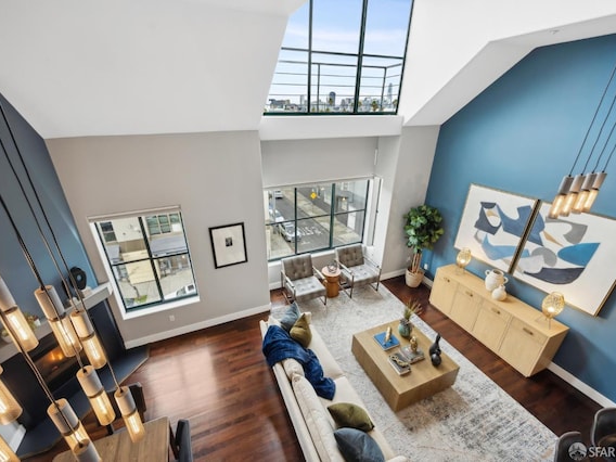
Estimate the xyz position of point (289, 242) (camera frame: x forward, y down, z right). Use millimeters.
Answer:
(6178, 247, -434)

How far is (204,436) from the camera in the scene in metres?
3.36

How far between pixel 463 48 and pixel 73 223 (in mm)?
5650

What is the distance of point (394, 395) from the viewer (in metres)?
3.61

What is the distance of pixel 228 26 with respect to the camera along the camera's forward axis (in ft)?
8.21

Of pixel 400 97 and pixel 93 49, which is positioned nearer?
pixel 93 49

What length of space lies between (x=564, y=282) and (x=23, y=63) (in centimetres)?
659

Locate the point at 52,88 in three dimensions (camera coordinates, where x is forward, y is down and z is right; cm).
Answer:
(263, -139, -249)

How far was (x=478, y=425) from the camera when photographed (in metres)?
3.60

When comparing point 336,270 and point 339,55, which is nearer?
point 339,55

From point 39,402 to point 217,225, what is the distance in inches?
122

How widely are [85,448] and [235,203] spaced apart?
10.8ft

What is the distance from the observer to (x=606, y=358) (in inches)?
149

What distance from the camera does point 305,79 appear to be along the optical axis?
4.45 m

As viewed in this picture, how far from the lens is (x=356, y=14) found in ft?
14.2

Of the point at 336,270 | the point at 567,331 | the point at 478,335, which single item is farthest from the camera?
the point at 336,270

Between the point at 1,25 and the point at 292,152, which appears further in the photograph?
the point at 292,152

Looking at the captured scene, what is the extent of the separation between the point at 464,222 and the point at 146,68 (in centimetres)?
530

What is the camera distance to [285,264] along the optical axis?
18.4 feet

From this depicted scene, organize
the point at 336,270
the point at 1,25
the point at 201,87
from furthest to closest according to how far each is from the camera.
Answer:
the point at 336,270
the point at 201,87
the point at 1,25

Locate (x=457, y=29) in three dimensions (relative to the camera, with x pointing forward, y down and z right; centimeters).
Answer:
(382, -265, 195)

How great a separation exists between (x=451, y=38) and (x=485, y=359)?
4.70 metres

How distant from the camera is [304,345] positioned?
13.0 feet
